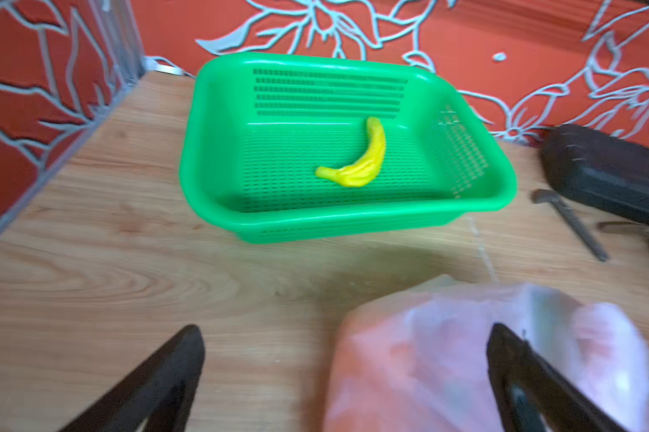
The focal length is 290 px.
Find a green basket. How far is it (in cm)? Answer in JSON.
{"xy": [281, 111], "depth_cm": 44.9}
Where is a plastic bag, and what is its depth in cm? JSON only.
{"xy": [410, 388], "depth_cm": 18.9}
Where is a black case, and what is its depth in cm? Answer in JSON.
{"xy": [608, 173], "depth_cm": 44.7}
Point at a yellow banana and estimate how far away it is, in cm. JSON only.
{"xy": [359, 173], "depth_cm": 39.1}
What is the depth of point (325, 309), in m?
0.303
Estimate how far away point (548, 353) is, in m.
0.189
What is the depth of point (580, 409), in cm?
6.2
